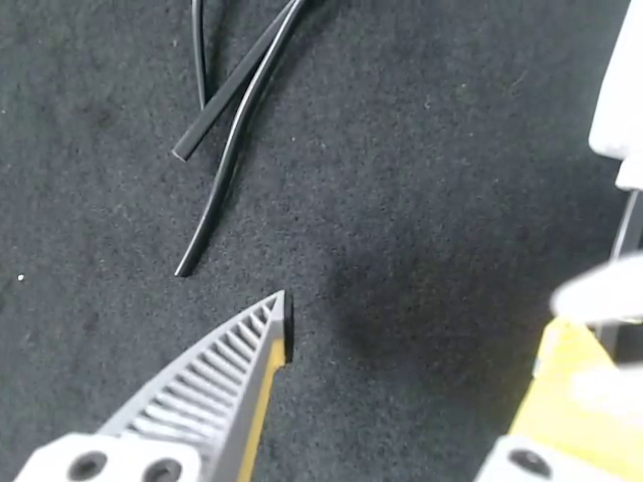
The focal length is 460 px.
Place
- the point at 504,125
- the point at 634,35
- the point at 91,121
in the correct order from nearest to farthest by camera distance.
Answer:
the point at 634,35
the point at 504,125
the point at 91,121

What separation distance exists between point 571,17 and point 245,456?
0.135 meters

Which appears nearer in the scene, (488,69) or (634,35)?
(634,35)

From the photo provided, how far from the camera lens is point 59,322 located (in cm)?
16.9

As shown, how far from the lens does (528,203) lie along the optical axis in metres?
0.125

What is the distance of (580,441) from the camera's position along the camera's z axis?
0.076 metres

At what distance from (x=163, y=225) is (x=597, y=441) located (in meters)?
0.134

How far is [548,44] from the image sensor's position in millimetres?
124

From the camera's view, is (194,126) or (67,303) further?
(67,303)

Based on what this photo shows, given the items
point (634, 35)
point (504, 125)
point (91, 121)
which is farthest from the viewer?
point (91, 121)

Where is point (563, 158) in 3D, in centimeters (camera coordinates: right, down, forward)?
(6.8, -2.1, 12.3)

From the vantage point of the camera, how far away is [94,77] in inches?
6.55

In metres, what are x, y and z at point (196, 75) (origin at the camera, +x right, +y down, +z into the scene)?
(-0.039, -0.054, 0.155)

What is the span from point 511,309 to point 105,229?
13.7 cm

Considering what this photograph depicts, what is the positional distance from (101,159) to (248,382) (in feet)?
0.365

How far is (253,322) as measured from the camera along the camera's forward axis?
11.3cm

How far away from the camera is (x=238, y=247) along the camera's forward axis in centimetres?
15.0

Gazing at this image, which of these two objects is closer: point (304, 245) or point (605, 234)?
point (605, 234)

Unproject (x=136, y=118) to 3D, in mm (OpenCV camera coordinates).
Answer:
(-62, -41, 162)

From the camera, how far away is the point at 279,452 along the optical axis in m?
0.144

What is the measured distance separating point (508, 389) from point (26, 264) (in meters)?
0.173

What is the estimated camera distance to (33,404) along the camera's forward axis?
0.563ft
